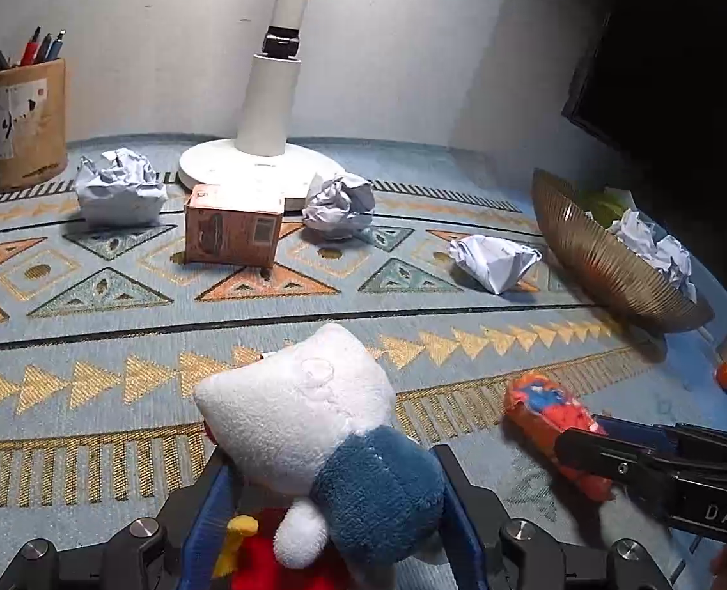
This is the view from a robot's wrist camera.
(1) Tell me the distance from the camera to the patterned rug at (15, 320).
Solution: Roughly 15.1 cm.
(2) Measure the white plush toy at (315, 428) to the spot at (300, 541), straight line.
Solution: They're about 3.0 cm apart.
(3) Check if the white plush toy at (315, 428) is closer to camera than the spot at (82, 226). (yes/no)
Solution: Yes.
(4) Assess if the spot at (245, 78) is at a larger distance from the camera than the spot at (10, 227). (yes/no)
Solution: Yes.
(5) The spot at (98, 90) or the spot at (22, 484): which one is nearer the camera?
Solution: The spot at (22, 484) is closest.
